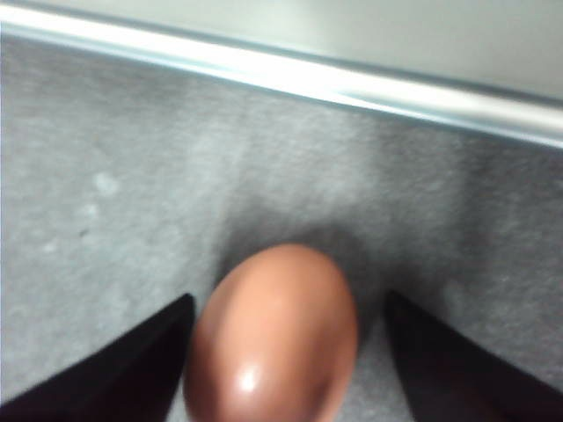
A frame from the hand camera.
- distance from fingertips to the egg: 34 millimetres
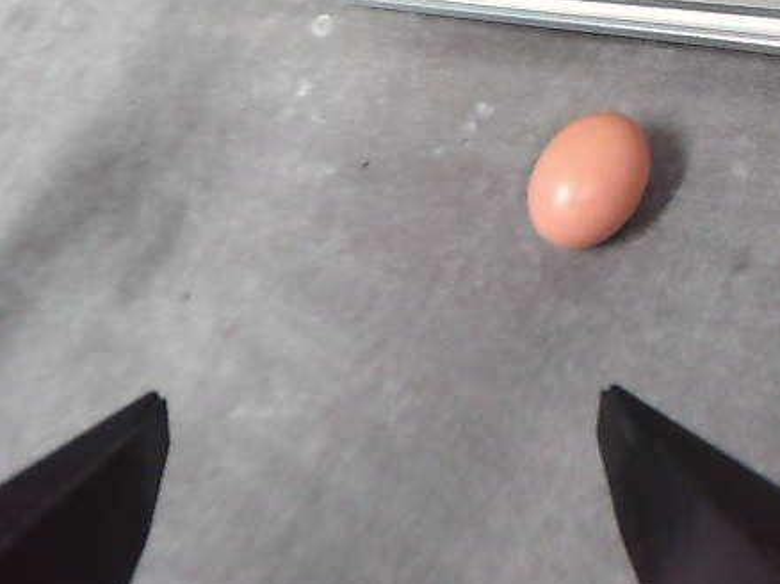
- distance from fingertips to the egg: 210 millimetres
